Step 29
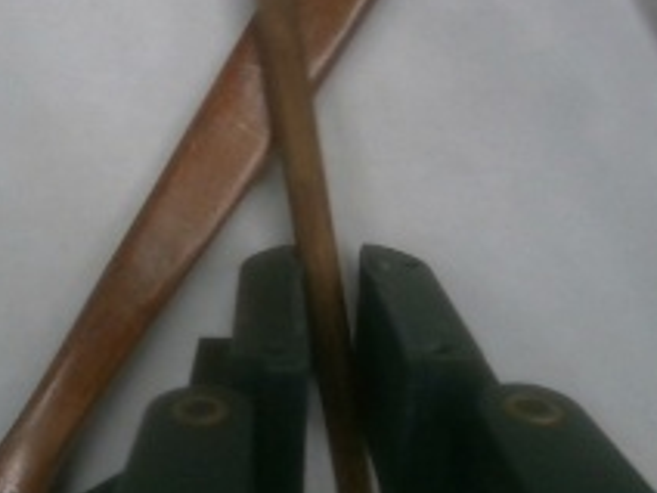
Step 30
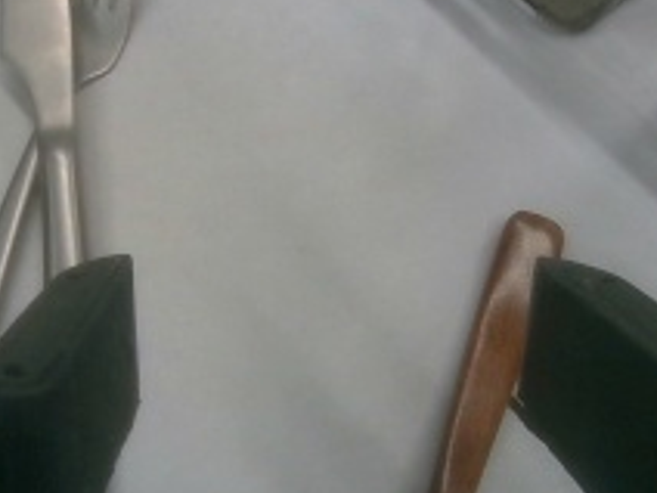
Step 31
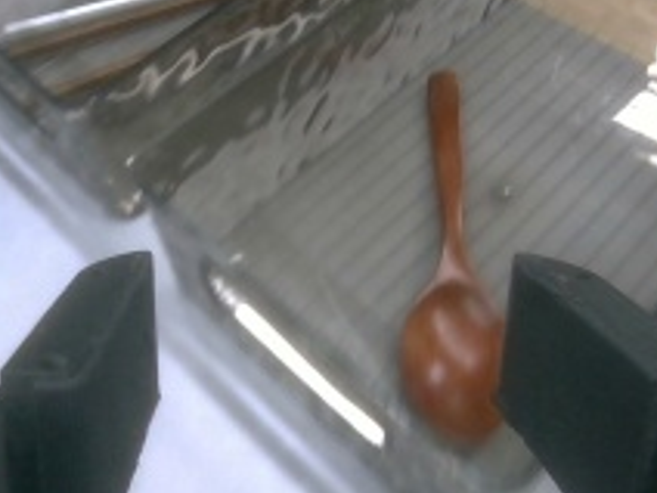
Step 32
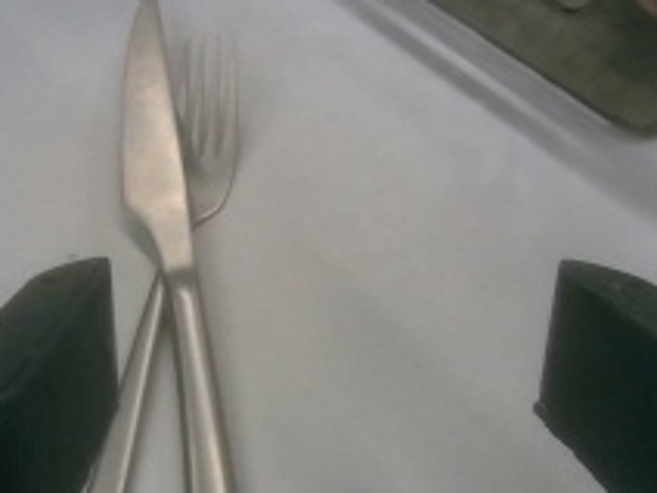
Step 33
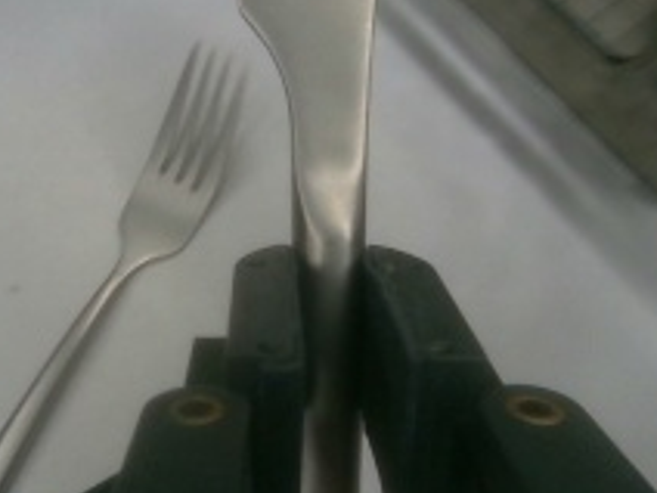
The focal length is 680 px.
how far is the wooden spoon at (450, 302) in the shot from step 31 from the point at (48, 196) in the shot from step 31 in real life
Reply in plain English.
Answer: Measured point to point, the point at (48, 196) in the shot from step 31 and the wooden spoon at (450, 302) in the shot from step 31 are 0.189 m apart.
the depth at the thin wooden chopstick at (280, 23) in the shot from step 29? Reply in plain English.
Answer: The photo places the thin wooden chopstick at (280, 23) in the shot from step 29 at a depth of 0.104 m.
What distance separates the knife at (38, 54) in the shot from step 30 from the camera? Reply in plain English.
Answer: The scene depth at the knife at (38, 54) in the shot from step 30 is 0.188 m.
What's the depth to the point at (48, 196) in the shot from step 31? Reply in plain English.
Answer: Measured from the camera, the point at (48, 196) in the shot from step 31 is 0.306 m away.
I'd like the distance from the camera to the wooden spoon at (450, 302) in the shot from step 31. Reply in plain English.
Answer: From the lens, the wooden spoon at (450, 302) in the shot from step 31 is about 0.259 m away.
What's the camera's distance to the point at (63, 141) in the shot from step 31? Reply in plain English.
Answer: Relative to the camera, the point at (63, 141) in the shot from step 31 sits at a depth of 0.273 m.
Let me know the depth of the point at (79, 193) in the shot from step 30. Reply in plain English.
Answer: The range from the camera to the point at (79, 193) in the shot from step 30 is 0.179 m.
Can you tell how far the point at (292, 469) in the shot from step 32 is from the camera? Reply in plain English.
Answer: The estimated depth of the point at (292, 469) in the shot from step 32 from the camera is 0.181 m.
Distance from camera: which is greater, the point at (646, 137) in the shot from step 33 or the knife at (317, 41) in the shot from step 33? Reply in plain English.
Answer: As for the point at (646, 137) in the shot from step 33 and the knife at (317, 41) in the shot from step 33, the farther away is the point at (646, 137) in the shot from step 33.
